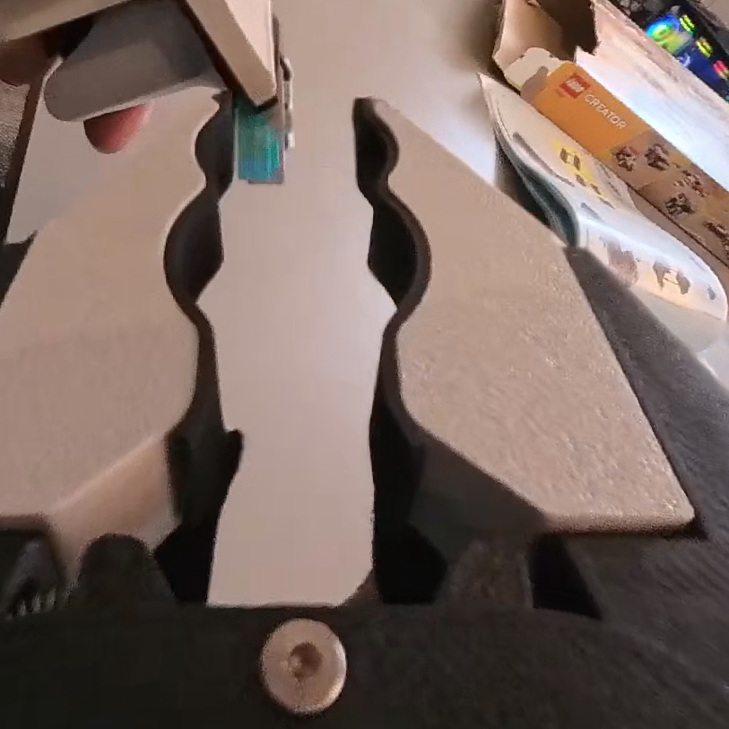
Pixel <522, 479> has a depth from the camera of 7.4 centimeters.
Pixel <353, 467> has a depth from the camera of 27.5 centimeters.
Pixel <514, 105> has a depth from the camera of 49.8 centimeters.
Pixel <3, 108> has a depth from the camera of 103.5 centimeters.
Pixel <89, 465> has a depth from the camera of 7.0 centimeters.
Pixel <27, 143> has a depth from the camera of 24.2 centimeters.
